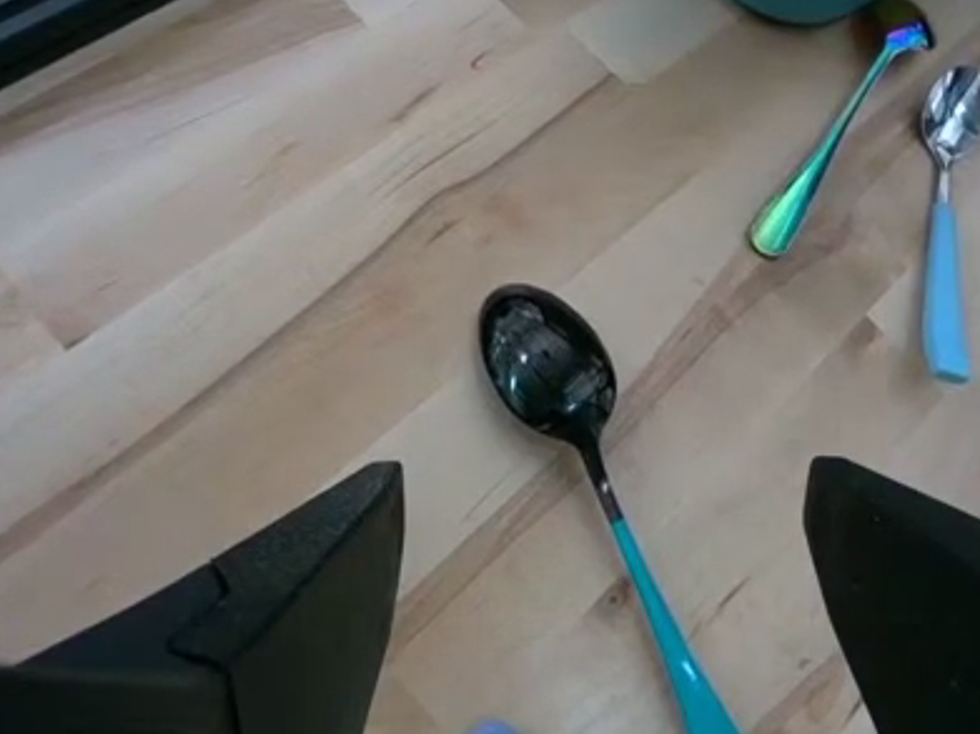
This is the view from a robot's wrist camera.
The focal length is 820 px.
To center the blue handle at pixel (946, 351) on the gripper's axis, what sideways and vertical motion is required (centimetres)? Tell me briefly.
Go 14.6cm right and 5.1cm down.
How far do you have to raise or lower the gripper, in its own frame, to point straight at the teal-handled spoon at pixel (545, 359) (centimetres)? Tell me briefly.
It's 4.2cm down in the gripper's frame.
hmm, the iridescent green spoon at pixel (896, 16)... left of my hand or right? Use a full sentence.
To reach the iridescent green spoon at pixel (896, 16), the hand has to go right.
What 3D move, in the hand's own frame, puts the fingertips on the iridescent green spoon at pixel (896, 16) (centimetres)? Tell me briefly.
Move 15.8cm right, 7.3cm up and 31.1cm forward.
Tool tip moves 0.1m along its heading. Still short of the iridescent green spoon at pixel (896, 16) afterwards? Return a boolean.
True
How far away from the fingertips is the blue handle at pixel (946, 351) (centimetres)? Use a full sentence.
The blue handle at pixel (946, 351) is located 24.8cm from the end effector's fingertips.
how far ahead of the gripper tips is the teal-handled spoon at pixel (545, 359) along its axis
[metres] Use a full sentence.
In the pointing direction, the distance still to close between the jaws and the teal-handled spoon at pixel (545, 359) is 0.163m.
